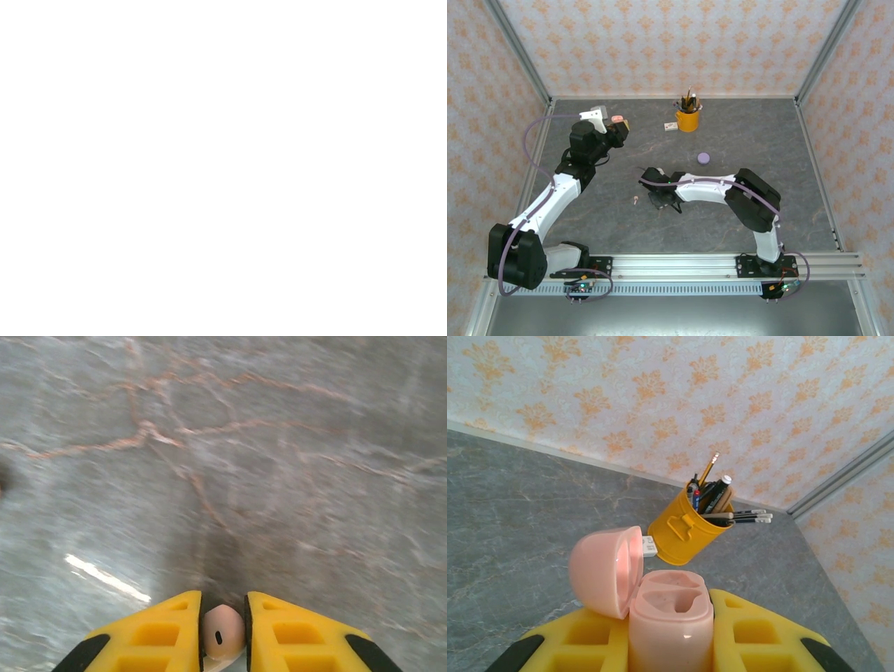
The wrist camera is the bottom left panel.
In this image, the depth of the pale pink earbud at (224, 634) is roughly 3.3 in.
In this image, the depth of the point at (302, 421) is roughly 3.6 in.
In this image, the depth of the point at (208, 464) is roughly 3.6 in.
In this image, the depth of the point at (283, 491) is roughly 3.6 in.
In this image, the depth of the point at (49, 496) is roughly 3.7 in.
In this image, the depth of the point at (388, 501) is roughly 3.6 in.
